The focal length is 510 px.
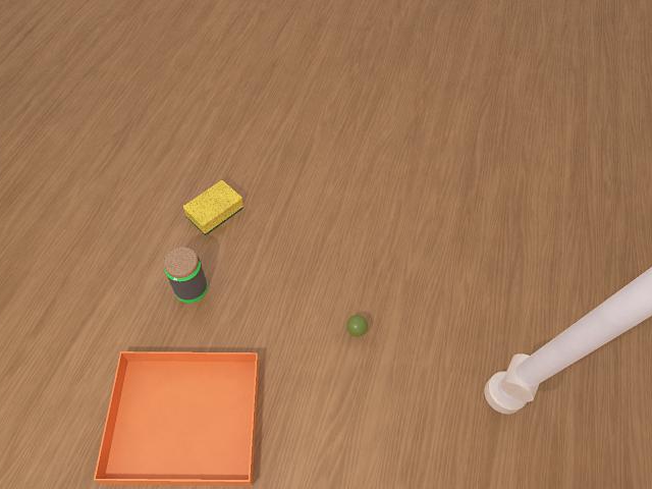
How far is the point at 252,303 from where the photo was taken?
1050 mm

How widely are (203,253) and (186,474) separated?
44.6cm

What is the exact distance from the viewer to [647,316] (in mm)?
603

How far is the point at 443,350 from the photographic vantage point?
101.3 centimetres

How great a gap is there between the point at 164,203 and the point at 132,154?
182mm

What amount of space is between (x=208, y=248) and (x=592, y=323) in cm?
75.1

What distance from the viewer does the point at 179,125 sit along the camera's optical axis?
4.308 ft

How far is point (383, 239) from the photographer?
1147mm

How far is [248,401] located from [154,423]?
170 mm

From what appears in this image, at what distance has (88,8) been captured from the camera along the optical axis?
1.571m

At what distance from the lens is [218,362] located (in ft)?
3.203

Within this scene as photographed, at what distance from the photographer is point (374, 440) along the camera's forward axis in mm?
916

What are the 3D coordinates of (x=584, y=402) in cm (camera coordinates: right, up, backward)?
(47.4, -29.2, -97.0)

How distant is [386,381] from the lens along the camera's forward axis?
0.975 meters

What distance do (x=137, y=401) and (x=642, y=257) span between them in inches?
42.83

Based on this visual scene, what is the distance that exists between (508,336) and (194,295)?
0.630 m

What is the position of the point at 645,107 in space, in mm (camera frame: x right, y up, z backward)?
(848, 365, -1410)

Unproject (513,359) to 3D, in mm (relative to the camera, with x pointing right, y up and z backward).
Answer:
(320, -196, -895)
